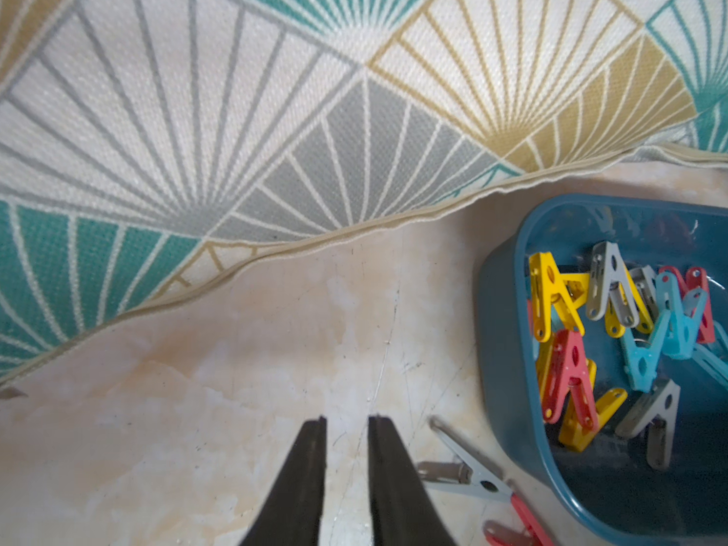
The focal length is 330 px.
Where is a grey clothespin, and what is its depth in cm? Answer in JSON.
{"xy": [608, 268], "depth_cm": 23.1}
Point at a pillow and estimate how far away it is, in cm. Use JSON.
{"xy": [191, 117], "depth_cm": 9.8}
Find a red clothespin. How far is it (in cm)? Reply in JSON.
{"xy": [569, 376], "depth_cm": 20.6}
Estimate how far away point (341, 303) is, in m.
0.22
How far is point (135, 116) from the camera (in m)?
0.09
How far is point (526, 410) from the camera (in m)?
0.16
